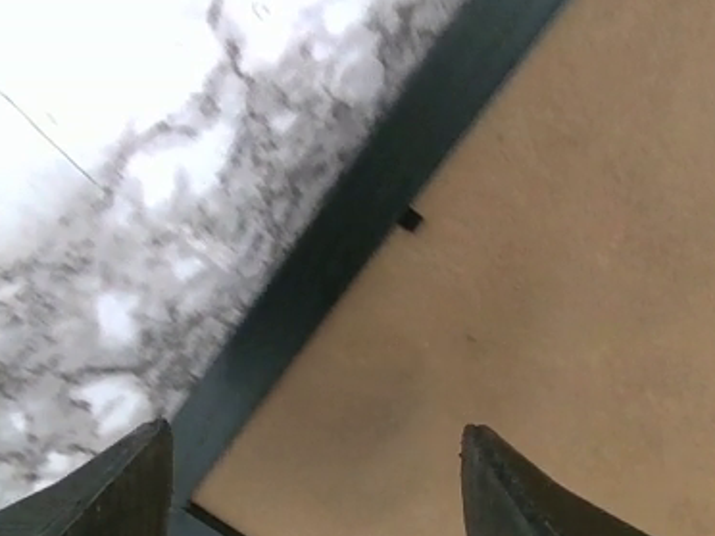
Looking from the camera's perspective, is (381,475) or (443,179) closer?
(443,179)

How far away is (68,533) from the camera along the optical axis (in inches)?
3.54

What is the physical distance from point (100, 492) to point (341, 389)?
0.259ft

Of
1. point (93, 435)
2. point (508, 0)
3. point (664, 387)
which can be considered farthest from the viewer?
point (93, 435)

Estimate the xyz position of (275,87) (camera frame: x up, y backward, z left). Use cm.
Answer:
(3.9, -16.8, 1.8)

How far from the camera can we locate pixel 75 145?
175 millimetres

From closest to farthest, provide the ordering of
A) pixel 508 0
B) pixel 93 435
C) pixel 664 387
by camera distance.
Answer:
pixel 508 0 < pixel 664 387 < pixel 93 435

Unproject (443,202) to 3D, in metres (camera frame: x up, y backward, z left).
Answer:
(0.013, -0.161, -0.018)

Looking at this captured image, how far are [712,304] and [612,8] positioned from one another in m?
0.065

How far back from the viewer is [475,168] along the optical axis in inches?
6.26

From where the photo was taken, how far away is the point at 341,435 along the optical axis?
0.179 metres

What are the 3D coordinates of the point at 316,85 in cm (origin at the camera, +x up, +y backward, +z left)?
(3.9, -16.7, 0.9)

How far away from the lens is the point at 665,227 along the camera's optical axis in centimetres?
15.9

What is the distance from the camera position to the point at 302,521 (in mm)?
186

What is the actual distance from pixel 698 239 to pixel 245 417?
0.108 m

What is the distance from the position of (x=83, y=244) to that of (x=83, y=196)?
0.012 m

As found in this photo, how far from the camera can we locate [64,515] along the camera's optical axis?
0.094m

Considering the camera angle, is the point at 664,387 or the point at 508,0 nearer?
the point at 508,0

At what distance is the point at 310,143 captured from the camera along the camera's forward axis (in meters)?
0.170

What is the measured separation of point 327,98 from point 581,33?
0.053 metres

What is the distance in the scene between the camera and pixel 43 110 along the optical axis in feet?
0.568

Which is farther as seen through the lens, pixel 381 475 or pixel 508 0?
pixel 381 475

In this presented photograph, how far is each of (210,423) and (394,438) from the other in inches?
1.75
